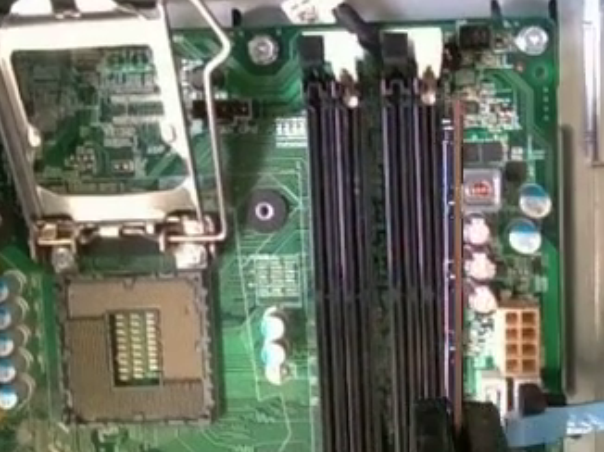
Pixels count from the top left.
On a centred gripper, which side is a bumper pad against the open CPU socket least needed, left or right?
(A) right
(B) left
A
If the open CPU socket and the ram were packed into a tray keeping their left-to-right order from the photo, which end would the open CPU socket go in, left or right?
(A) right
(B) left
B
